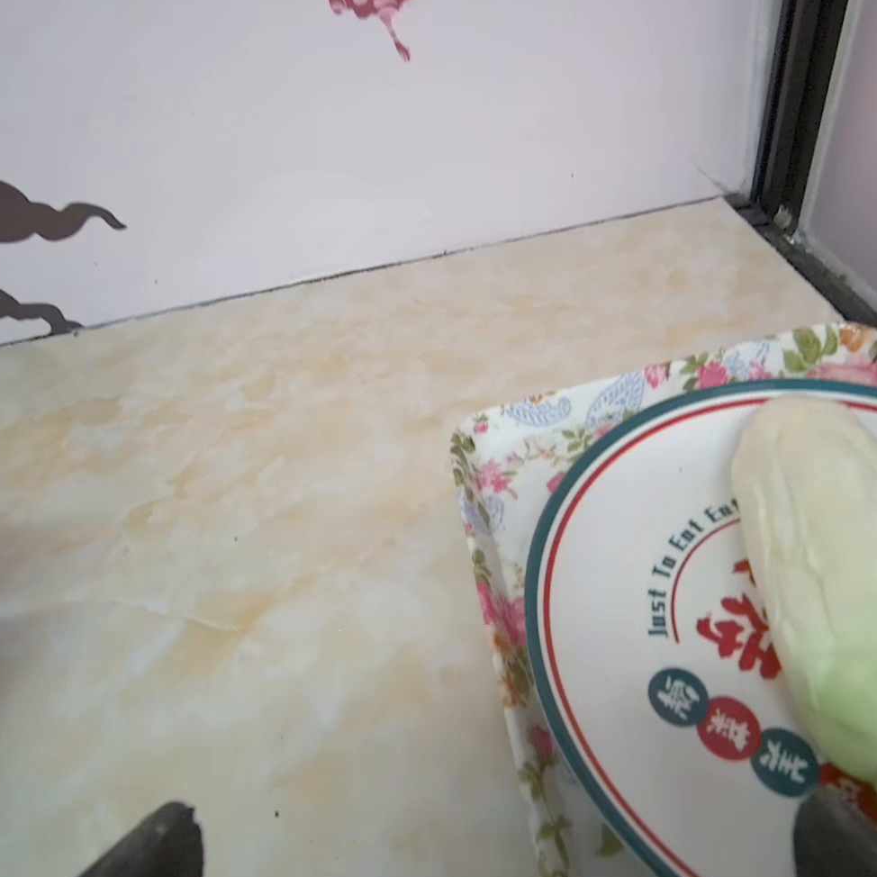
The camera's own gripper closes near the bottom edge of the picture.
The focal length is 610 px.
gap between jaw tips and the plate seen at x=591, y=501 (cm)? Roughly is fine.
My estimate: 16 cm.
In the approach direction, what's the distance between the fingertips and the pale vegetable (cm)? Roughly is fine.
8 cm ahead.
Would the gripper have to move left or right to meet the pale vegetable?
Right, I think.
